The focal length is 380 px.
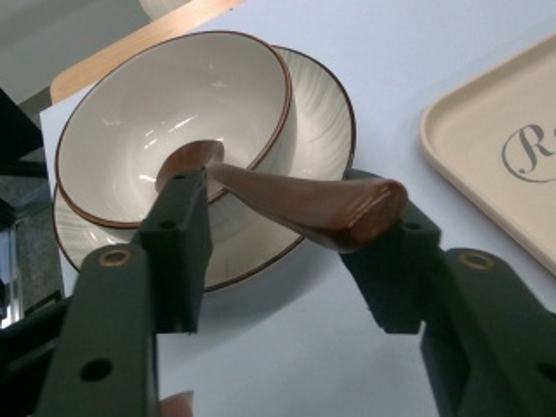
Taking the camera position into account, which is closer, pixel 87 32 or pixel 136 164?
pixel 136 164

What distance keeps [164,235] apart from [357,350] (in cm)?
11.9

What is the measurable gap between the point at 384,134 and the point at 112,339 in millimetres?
203

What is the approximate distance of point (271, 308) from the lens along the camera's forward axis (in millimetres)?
183

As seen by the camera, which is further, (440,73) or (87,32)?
(87,32)

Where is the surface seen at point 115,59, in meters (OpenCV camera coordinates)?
(-0.170, -0.156, 0.382)

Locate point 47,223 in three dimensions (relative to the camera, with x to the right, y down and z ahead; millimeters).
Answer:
(-719, 46, 1121)

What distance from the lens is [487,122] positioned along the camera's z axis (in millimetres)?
211

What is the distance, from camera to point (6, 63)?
136.9 centimetres

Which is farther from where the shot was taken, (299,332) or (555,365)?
(299,332)

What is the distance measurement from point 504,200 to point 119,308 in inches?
7.24

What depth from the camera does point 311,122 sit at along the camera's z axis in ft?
0.737

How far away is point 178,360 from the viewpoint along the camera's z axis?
6.99 inches

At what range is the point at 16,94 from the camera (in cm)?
145.6

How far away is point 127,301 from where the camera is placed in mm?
63

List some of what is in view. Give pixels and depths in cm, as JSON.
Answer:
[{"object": "plate", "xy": [322, 105], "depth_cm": 21.9}, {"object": "bowl", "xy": [172, 119], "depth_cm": 20.7}]

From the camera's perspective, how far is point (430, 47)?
0.849ft

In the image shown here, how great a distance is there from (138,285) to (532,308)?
6.8 centimetres
